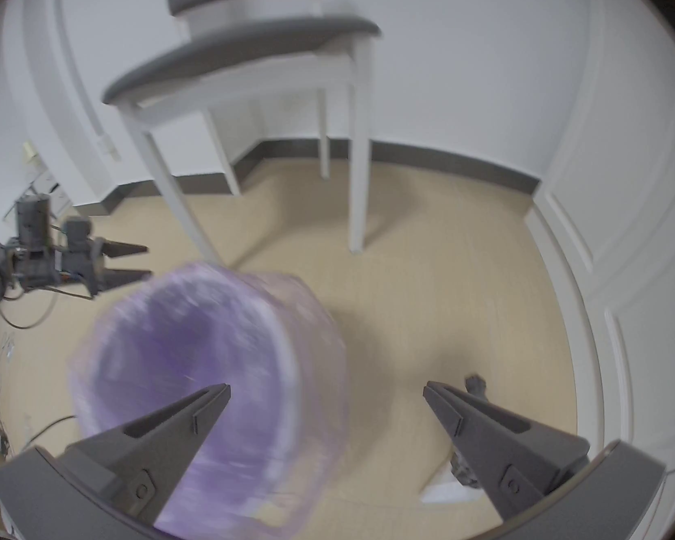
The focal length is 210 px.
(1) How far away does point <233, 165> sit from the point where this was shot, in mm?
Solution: It's roughly 658mm from the lens.
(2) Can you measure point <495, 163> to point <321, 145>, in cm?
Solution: Best guess: 67.2cm.
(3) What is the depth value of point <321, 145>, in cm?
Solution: Roughly 63.3cm.
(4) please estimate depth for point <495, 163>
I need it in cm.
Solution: Its depth is about 67.2cm.
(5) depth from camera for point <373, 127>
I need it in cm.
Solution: Roughly 70.8cm.
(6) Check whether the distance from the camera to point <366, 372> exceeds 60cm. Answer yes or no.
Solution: No
